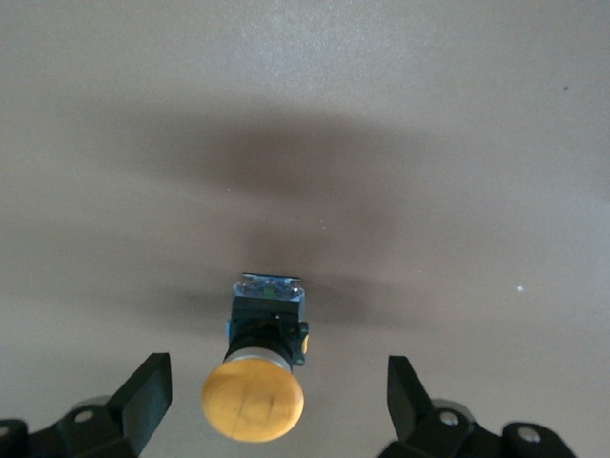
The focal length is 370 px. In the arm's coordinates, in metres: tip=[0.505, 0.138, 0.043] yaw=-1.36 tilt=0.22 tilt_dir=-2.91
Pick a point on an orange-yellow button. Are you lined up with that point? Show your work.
Orange-yellow button: at (254, 405)
Going straight down, the gripper lands at: (283, 364)
Gap right in the picture ≈ -0.009 m
Gap up in the picture ≈ 0.008 m, ignoring height (the point only appears below the landing spot because of the viewpoint)
Picture right, in the arm's axes = (cos(yaw), sin(yaw)) = (cos(-1.36), sin(-1.36)) = (0.209, -0.978)
Picture up, in the arm's axes = (-sin(yaw), cos(yaw)) = (0.978, 0.209)
Move = gap right × picture right + gap up × picture up = -0.009 × (0.209, -0.978) + 0.008 × (0.978, 0.209) = (0.006, 0.010) m
Goal = tip + move = (0.505, 0.138) + (0.006, 0.010) = (0.511, 0.148) m
Distance to move = √(0.006² + 0.010²) = 0.012 m
Lined up (within 0.02 m)? 0.012 < 0.02, so yes
